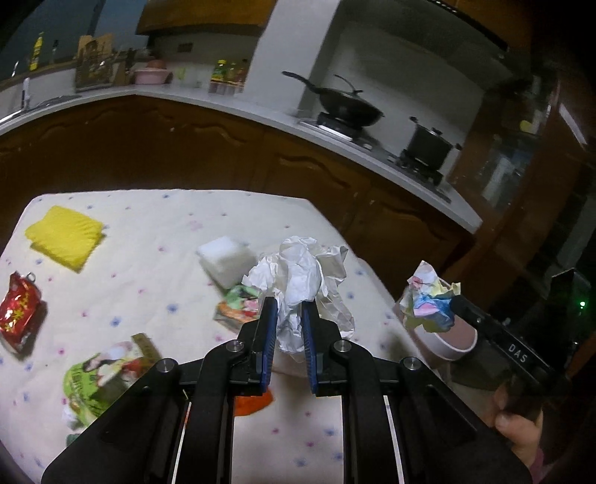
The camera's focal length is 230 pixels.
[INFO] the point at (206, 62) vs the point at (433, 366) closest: The point at (433, 366)
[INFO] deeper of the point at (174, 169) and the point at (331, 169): The point at (174, 169)
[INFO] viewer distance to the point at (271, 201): 20 inches
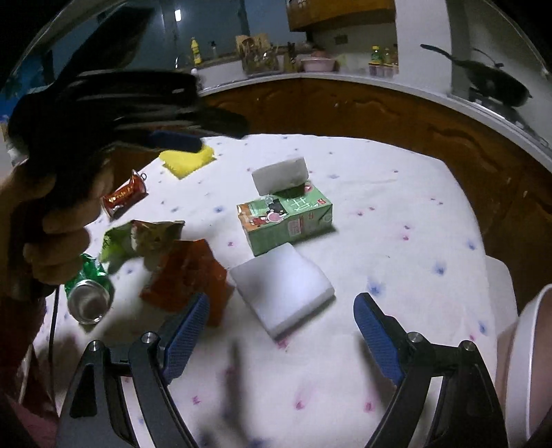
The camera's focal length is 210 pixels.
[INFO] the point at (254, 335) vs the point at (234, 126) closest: The point at (234, 126)
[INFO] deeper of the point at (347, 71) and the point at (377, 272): The point at (347, 71)
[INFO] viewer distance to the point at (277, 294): 6 inches
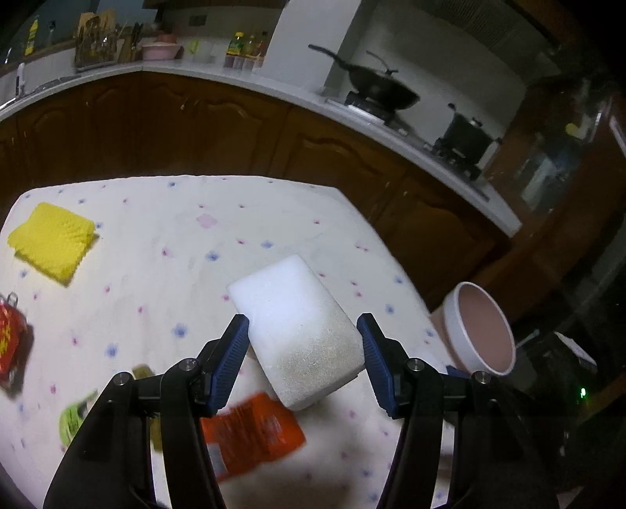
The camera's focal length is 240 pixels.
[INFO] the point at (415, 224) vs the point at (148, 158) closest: The point at (415, 224)
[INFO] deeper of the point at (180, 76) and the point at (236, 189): The point at (180, 76)
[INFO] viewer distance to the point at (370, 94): 32 inches
